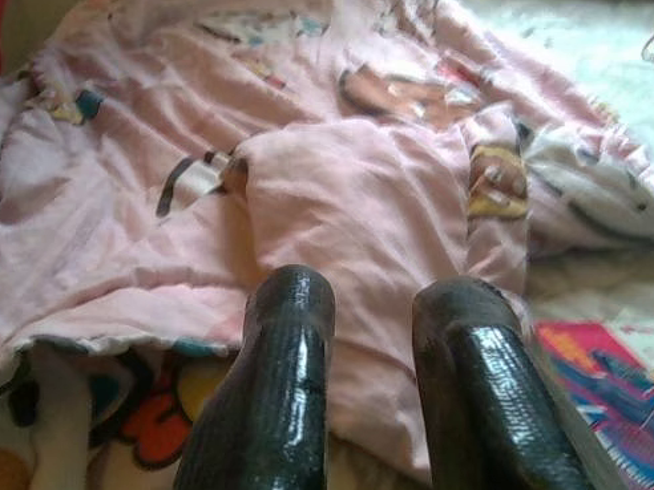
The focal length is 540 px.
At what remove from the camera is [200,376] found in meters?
0.27

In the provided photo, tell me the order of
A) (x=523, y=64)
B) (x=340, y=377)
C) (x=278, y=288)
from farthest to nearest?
(x=523, y=64)
(x=340, y=377)
(x=278, y=288)

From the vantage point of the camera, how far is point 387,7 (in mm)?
957

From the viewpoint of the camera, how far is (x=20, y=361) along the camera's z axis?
0.681 feet

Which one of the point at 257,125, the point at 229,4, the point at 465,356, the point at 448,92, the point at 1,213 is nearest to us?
the point at 465,356

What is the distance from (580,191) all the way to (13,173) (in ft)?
1.42

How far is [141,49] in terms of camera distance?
68.5 cm

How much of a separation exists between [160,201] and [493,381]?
0.41 m

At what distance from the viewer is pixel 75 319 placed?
0.23 metres

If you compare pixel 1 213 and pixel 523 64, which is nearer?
pixel 1 213

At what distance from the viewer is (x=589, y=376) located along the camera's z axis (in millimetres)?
323

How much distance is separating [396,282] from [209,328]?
10.2cm

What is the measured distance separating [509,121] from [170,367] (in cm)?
32.5

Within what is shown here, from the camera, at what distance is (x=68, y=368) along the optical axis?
0.23m

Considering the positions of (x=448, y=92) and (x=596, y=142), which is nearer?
(x=596, y=142)

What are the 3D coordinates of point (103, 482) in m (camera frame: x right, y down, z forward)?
(-0.100, 0.106, 0.231)

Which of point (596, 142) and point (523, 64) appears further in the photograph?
point (523, 64)

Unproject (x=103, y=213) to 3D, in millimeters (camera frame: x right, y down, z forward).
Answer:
(-165, -23, 393)

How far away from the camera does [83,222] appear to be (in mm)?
372

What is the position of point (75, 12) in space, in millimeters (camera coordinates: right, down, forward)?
(-404, -372, 873)

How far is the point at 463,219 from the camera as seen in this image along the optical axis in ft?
1.17

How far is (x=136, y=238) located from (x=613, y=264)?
373 mm

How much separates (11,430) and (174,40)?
24.16 inches
